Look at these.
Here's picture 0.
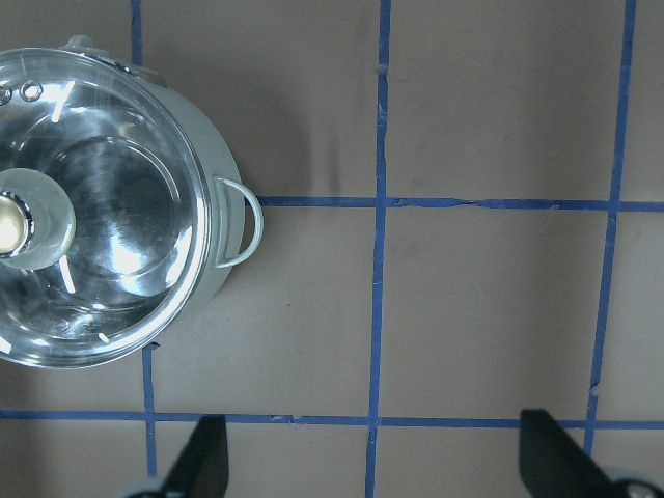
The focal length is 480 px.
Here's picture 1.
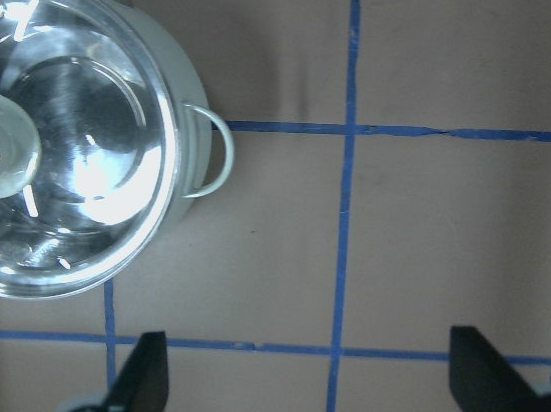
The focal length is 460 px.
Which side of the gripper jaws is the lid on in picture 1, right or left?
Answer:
Left.
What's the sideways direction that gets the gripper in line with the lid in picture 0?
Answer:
Left.
